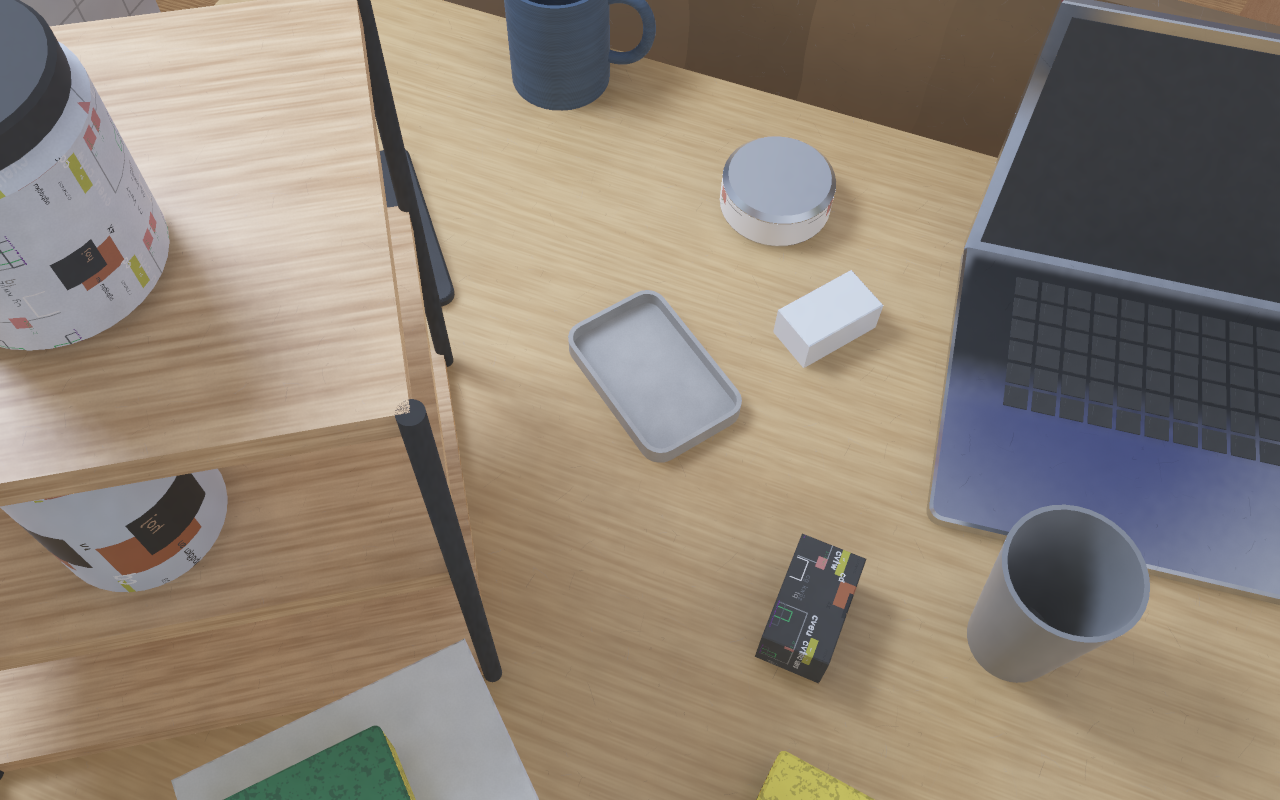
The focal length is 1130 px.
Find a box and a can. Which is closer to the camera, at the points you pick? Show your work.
Box: pixel (811, 608), depth ~ 67.1 cm
Can: pixel (777, 191), depth ~ 83.6 cm
Depths: 67.1 < 83.6
Closer to the camera: box
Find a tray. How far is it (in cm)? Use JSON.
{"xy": [654, 375], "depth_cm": 79.2}
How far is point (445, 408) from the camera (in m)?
0.76
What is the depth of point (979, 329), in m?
0.81
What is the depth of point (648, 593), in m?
0.71
